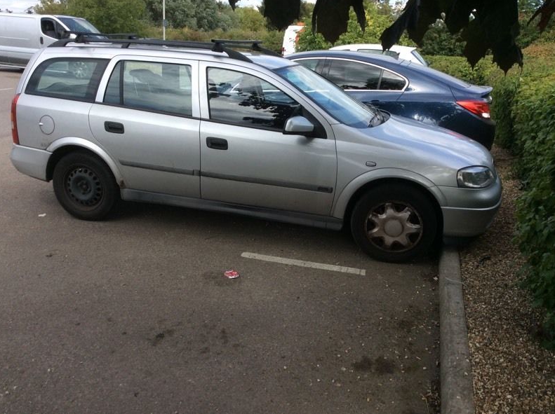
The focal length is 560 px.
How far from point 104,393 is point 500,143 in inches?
292

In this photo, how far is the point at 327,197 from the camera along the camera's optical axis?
15.9 feet

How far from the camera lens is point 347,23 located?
1.62m

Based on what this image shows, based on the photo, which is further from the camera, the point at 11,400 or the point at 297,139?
the point at 297,139

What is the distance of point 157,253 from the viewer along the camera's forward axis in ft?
16.5

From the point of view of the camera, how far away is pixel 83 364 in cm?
339

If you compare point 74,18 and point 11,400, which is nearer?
point 11,400

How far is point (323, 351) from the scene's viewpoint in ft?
11.8

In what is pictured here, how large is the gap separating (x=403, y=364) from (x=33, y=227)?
387 cm

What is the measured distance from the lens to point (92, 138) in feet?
17.4

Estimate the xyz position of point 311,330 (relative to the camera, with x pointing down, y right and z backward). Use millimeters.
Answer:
(844, 229, -3812)

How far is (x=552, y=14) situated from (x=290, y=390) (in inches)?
92.8

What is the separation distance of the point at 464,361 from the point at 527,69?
6.72 meters

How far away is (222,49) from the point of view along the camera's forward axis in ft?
17.4

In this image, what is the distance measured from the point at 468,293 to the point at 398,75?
12.4 ft

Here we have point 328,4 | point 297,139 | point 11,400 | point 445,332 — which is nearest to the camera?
point 328,4

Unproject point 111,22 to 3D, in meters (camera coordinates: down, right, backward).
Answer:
(-8.25, -7.40, -24.97)

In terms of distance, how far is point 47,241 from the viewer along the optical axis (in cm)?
521

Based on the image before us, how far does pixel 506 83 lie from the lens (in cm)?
852

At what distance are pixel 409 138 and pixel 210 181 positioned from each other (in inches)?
70.9

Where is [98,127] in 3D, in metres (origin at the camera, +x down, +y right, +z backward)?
(-0.75, -1.68, -5.26)

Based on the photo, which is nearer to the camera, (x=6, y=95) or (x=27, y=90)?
(x=27, y=90)

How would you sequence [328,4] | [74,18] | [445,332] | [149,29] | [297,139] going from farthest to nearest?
[149,29] > [74,18] > [297,139] > [445,332] > [328,4]
